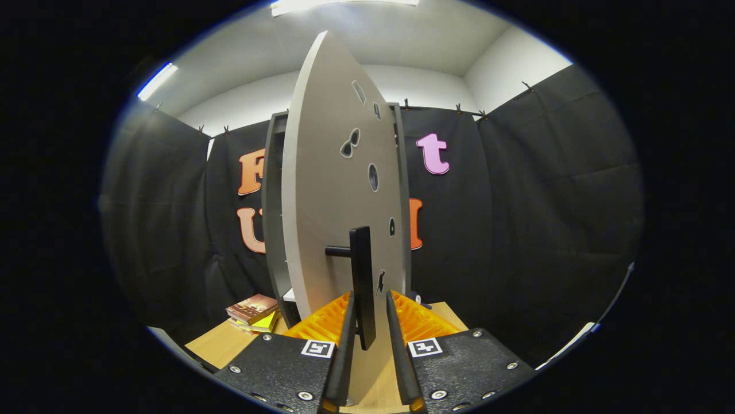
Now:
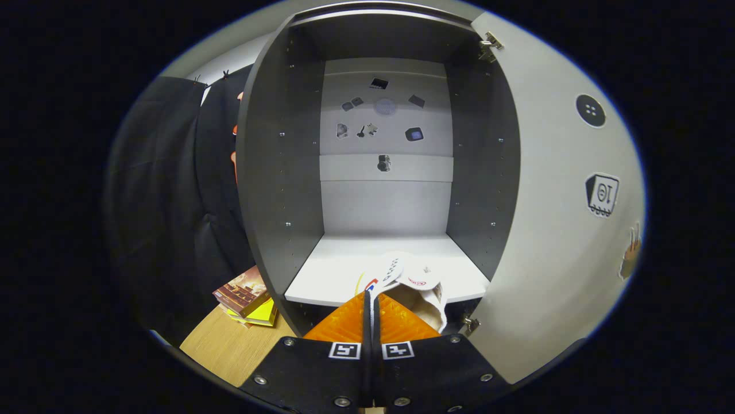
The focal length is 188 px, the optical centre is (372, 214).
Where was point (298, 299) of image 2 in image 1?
[290, 299]
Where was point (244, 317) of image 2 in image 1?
[250, 325]
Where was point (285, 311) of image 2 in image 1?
[284, 311]
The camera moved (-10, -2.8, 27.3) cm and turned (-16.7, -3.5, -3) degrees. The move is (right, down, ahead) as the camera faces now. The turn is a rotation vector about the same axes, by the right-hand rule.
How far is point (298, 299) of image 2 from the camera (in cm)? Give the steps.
Match in image 1: (290, 299)
Lens distortion: too large to triangulate
Depth ≈ 25.0 cm
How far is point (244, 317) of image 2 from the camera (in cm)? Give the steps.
Match in image 1: (250, 325)
Lens distortion: too large to triangulate
Depth ≈ 37.4 cm
